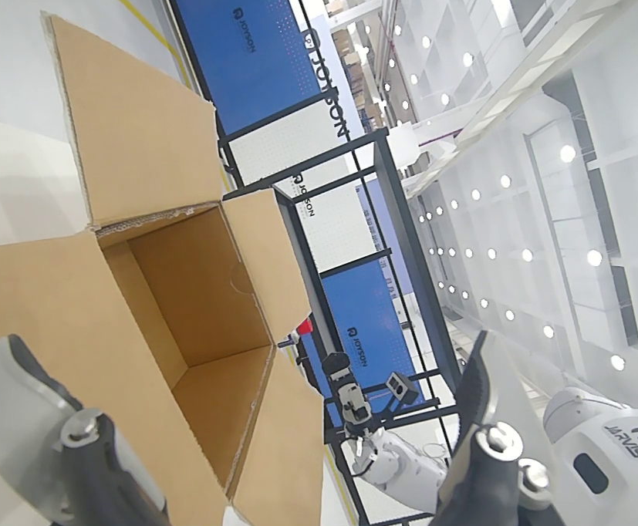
Question: Is the spot at pixel (155, 33) farther from the camera than the spot at pixel (151, 487)?
Answer: Yes.

Question: Estimate, in the real 3D scene, the distance from the spot at pixel (155, 33) to the spot at pixel (588, 92). Answer in m.
Answer: 4.65 metres.

Question: nearer the camera? the spot at pixel (588, 92) or the spot at pixel (303, 8)
Answer: The spot at pixel (303, 8).

